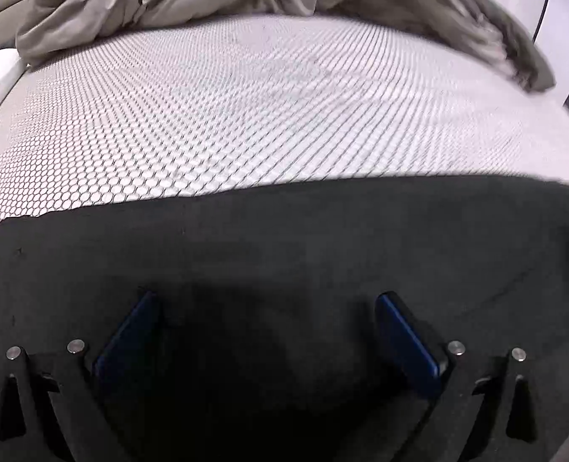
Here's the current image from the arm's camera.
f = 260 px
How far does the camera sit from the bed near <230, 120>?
188 millimeters
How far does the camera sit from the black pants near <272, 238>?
136 millimeters
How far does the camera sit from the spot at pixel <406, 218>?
154 millimeters
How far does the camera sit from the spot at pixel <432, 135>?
214 millimeters
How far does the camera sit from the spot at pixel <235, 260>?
127 millimeters
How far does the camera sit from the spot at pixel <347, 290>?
126 millimeters
